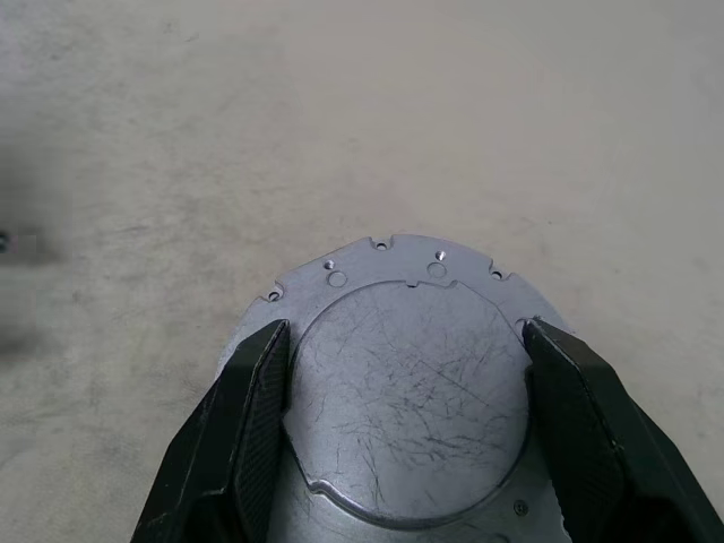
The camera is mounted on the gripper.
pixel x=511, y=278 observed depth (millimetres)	108
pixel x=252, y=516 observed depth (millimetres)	69
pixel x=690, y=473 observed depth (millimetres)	64
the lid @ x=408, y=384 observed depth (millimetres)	93
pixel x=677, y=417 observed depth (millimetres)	113
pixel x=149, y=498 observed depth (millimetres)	64
